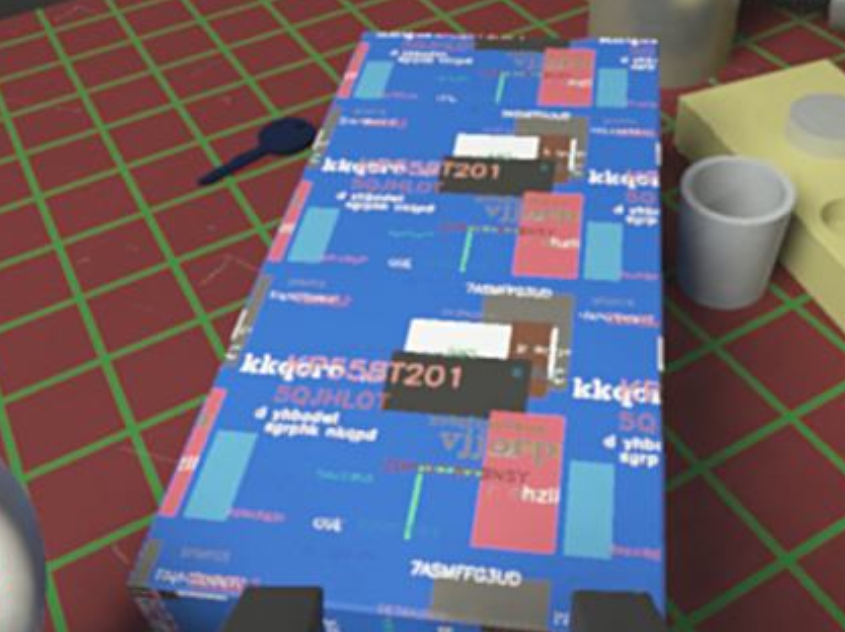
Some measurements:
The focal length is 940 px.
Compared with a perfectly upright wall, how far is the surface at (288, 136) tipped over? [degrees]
88
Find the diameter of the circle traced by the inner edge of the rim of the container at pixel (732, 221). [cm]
2.8
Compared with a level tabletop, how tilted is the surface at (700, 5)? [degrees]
90
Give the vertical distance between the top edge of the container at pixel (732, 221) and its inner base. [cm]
3.6
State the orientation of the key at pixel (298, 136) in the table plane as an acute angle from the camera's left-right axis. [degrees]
42
